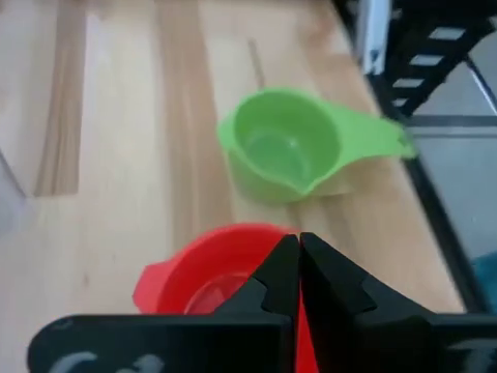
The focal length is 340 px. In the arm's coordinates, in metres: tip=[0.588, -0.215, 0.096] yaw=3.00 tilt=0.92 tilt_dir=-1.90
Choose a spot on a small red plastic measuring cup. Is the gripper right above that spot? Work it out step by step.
Small red plastic measuring cup: at (204, 279)
Spot straight below the gripper: (245, 310)
Gap right in the image ≈ -0.026 m
Gap up in the image ≈ 0.005 m
Image right, in the arm's axes = (cos(yaw), sin(yaw)) = (cos(3.00), sin(3.00)) = (-0.990, 0.141)
Image up, in the arm's axes = (-sin(yaw), cos(yaw)) = (-0.141, -0.990)
Move = gap right × image right + gap up × image up = -0.026 × (-0.990, 0.141) + 0.005 × (-0.141, -0.990) = (0.025, -0.009) m
Target = tip + move = (0.588, -0.215) + (0.025, -0.009) = (0.613, -0.224) m
Distance to move = √(0.025² + (-0.009)²) = 0.027 m
Lined up (within 0.02 m)? 0.027 ≥ 0.02, so no
